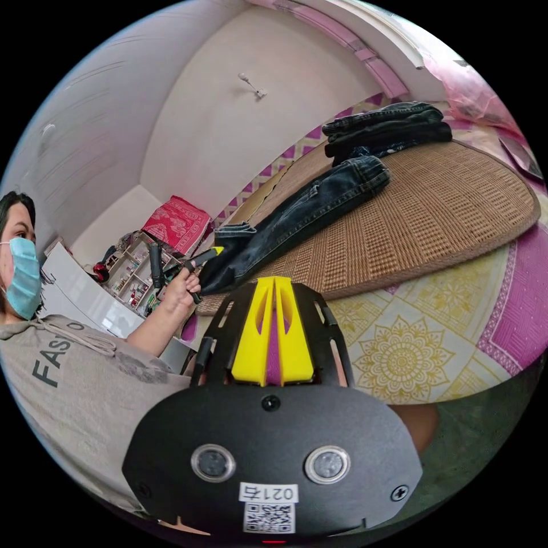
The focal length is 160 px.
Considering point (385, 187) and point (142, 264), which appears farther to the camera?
point (142, 264)

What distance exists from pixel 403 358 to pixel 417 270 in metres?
0.143

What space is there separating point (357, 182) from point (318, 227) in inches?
7.30

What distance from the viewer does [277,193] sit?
4.526ft

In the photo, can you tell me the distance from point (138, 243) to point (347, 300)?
5109mm

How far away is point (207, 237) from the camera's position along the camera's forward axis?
13.503 ft

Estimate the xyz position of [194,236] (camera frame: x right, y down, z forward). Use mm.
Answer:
(-2116, -1090, 3836)

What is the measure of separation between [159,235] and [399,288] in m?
4.553

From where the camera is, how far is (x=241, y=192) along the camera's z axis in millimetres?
3197

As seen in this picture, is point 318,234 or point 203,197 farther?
point 203,197

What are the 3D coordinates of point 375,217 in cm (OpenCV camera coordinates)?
(26.0, -15.7, 35.6)

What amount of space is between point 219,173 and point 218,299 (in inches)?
132.79

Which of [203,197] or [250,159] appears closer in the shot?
[250,159]

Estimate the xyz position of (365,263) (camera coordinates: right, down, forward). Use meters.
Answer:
(0.186, -0.030, 0.303)

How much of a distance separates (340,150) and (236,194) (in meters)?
3.210

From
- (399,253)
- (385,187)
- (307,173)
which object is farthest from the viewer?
(307,173)

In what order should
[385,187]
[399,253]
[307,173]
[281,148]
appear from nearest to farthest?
[399,253], [385,187], [307,173], [281,148]

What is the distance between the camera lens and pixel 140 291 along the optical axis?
3301 millimetres

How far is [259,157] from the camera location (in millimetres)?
2503

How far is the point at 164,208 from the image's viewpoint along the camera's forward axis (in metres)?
3.506

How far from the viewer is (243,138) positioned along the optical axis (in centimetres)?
226.6

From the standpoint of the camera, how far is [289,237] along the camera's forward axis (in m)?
0.524

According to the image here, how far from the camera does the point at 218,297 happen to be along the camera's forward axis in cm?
76.3
